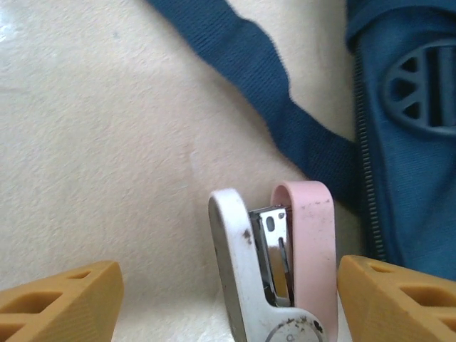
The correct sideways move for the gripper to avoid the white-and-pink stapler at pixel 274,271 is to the left.
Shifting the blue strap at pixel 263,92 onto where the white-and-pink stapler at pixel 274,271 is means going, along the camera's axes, 0 centimeters to the right, 6 centimeters down and 2 centimeters back.
